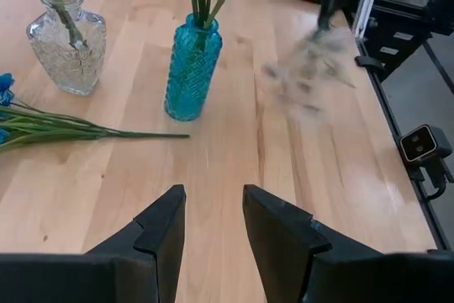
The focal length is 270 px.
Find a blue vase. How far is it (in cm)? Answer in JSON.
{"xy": [197, 42], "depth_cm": 28.9}
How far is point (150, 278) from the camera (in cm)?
5.2
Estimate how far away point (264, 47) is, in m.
0.515
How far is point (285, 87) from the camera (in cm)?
46.0
